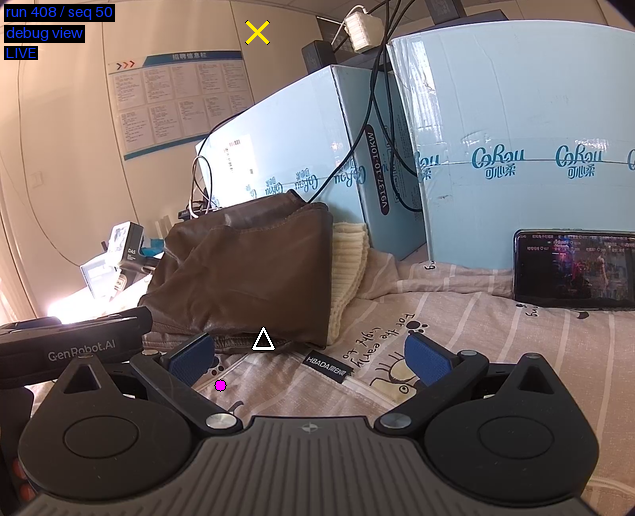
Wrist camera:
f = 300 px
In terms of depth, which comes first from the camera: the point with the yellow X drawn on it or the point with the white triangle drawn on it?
I'd say the point with the white triangle drawn on it.
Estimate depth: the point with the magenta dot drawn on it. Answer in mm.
Around 231 mm.
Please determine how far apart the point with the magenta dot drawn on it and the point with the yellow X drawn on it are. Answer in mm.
It comes to 2935 mm.
